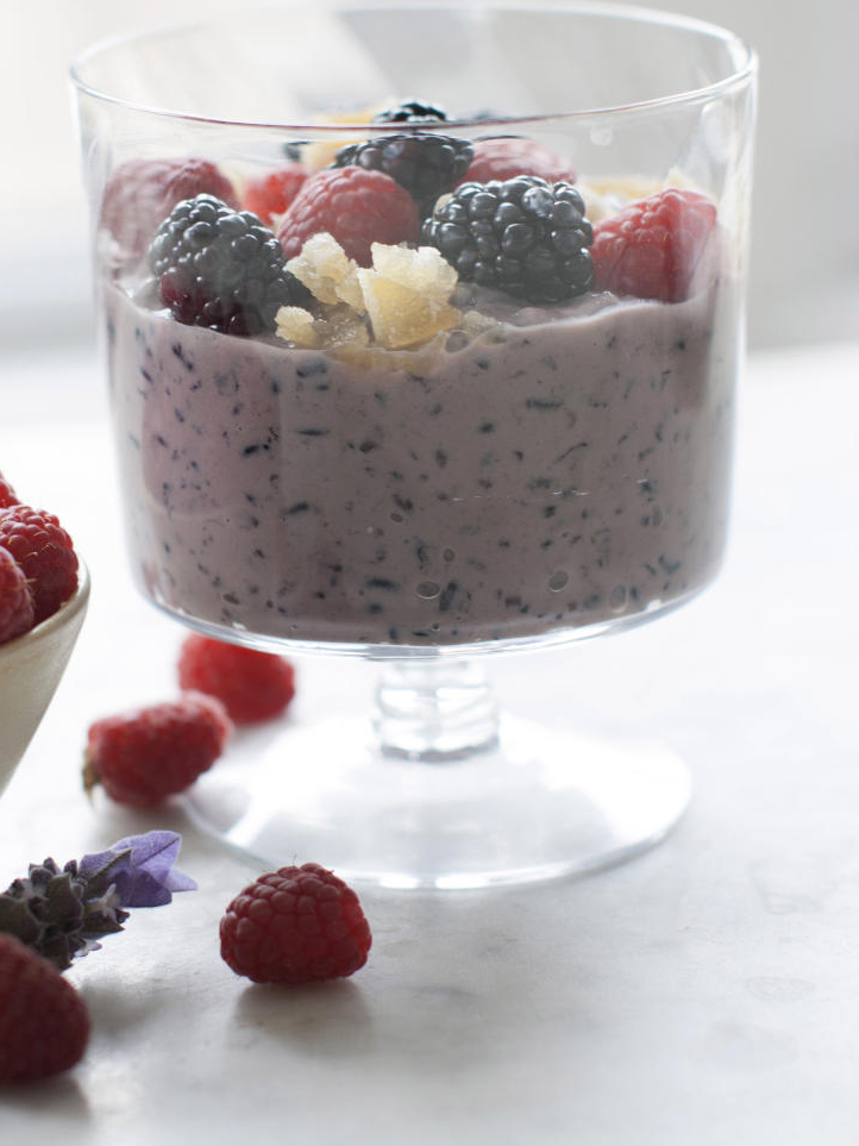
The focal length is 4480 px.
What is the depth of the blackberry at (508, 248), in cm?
56.1
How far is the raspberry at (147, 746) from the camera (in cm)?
61.3
